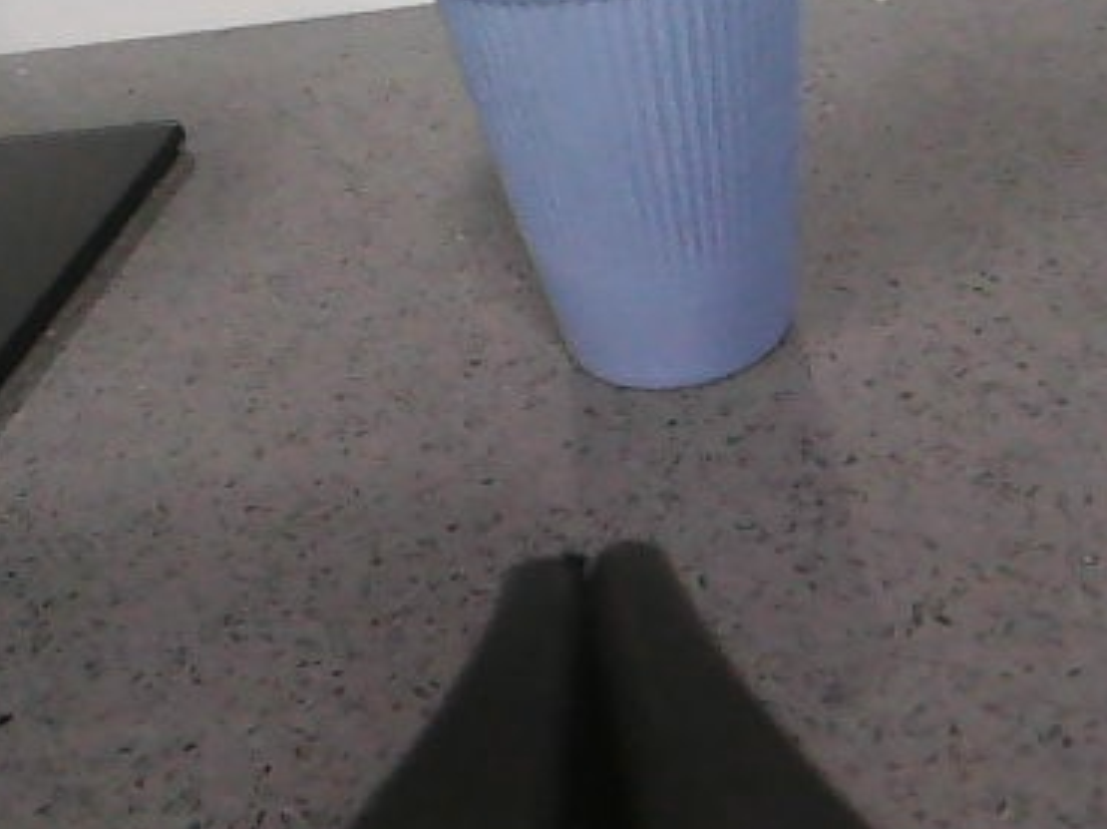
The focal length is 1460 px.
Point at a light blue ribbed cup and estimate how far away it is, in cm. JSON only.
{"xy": [632, 115], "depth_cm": 28.3}
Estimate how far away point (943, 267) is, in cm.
35.7
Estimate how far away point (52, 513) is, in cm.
33.4
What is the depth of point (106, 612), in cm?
30.1
